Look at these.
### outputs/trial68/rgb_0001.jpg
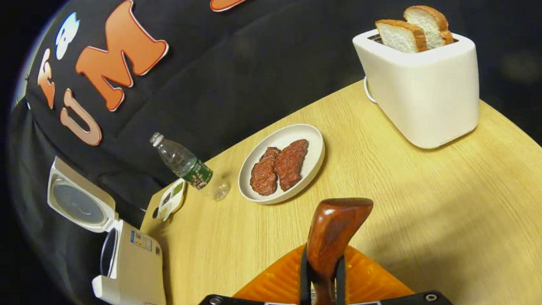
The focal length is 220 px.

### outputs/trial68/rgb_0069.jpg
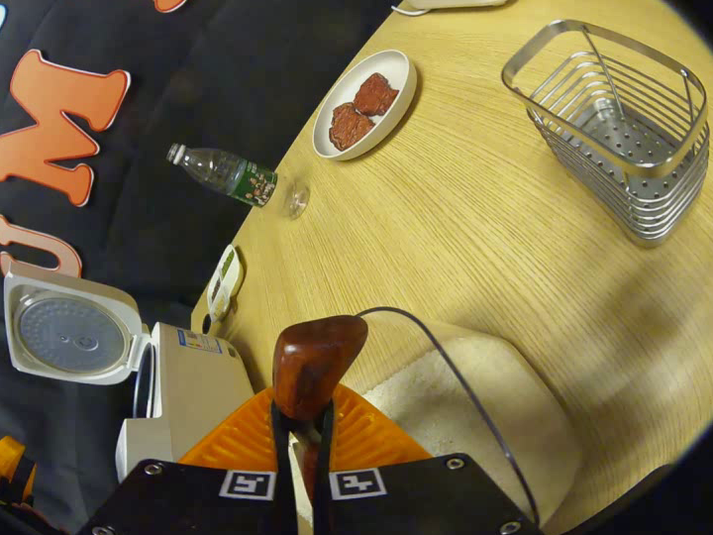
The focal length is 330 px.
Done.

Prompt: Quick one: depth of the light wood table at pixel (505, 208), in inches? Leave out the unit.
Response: 8.8

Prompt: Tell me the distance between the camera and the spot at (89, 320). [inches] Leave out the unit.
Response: 13.5

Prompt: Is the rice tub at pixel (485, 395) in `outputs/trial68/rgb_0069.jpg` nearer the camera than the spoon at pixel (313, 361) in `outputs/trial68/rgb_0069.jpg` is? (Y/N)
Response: N

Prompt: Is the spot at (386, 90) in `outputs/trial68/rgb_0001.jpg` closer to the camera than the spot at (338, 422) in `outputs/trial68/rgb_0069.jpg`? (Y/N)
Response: N

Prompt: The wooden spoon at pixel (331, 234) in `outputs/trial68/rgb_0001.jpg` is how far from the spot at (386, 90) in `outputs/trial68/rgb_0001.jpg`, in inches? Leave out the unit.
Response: 10.4

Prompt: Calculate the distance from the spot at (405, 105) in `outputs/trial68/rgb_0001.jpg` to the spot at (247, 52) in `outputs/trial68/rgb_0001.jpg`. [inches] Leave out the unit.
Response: 17.1

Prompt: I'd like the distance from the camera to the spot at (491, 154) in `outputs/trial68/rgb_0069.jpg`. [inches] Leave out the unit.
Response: 9.6

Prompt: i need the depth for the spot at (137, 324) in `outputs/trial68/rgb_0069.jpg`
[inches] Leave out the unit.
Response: 15.5

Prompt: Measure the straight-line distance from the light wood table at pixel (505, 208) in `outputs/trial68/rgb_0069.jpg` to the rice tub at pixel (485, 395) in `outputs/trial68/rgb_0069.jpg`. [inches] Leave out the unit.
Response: 5.9

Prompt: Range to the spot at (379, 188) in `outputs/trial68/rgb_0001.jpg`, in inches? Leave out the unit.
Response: 10.5

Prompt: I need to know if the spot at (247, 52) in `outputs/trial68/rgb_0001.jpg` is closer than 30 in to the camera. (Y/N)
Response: Y

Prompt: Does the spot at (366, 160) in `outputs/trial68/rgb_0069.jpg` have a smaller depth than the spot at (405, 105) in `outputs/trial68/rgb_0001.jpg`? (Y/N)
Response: N

